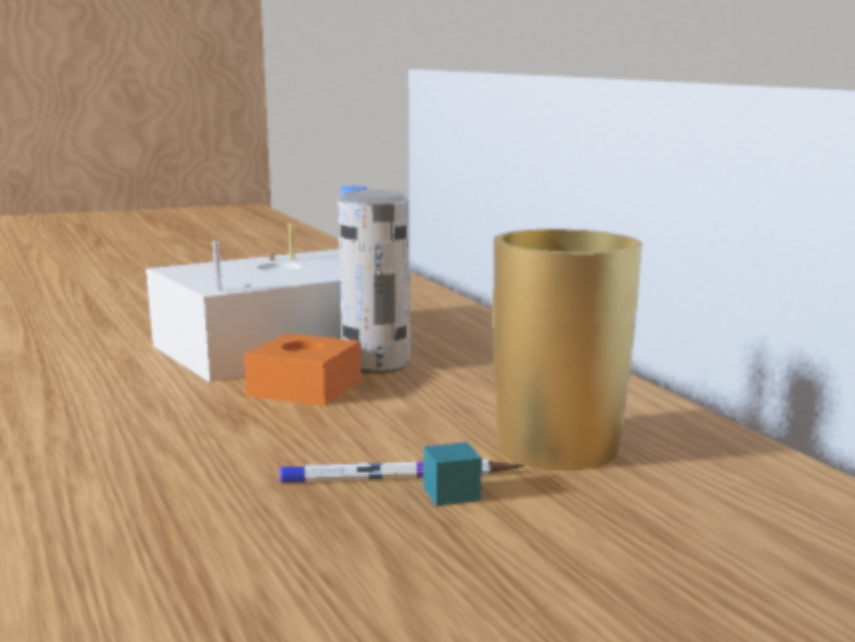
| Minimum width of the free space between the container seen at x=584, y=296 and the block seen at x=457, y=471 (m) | 0.042 |
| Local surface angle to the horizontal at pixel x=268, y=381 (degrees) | 90 |
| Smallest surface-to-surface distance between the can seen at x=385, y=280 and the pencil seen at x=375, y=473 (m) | 0.197 |
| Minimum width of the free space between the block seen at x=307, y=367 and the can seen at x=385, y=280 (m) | 0.013 |
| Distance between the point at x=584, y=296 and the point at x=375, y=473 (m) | 0.155 |
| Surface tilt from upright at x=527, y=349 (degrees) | 2 |
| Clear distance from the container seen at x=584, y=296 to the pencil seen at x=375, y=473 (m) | 0.010 |
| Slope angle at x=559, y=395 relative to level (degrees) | 87 |
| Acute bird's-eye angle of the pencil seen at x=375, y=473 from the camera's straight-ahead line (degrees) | 85 |
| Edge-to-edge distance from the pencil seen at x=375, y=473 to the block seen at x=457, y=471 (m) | 0.007 |
